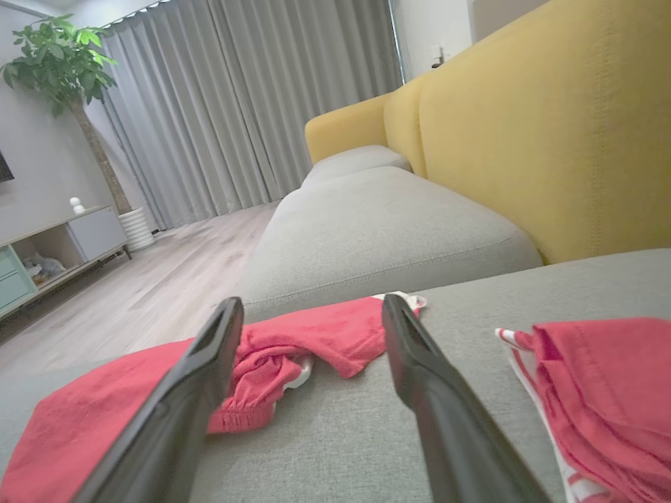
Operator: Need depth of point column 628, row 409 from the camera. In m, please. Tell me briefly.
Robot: Point column 628, row 409 has a depth from the camera of 0.16 metres.
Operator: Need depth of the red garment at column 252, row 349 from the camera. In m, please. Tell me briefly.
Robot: The red garment at column 252, row 349 has a depth from the camera of 0.28 metres.
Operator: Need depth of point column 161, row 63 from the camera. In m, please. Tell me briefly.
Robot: Point column 161, row 63 has a depth from the camera of 3.31 metres.
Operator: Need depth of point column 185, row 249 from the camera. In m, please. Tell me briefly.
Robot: Point column 185, row 249 has a depth from the camera of 2.68 metres.
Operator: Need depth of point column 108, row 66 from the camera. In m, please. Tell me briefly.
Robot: Point column 108, row 66 has a depth from the camera of 3.00 metres.
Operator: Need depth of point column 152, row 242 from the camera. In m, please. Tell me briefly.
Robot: Point column 152, row 242 has a depth from the camera of 3.24 metres.
